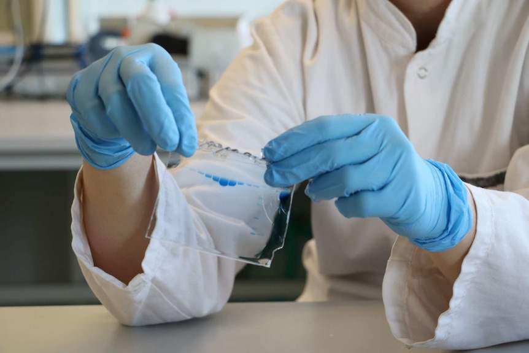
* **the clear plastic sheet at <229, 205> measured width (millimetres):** 97
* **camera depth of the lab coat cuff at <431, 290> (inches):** 29.8
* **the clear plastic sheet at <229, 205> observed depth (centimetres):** 75.1
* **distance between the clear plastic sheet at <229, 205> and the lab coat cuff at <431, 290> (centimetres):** 19.3
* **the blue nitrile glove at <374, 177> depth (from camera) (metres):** 0.675
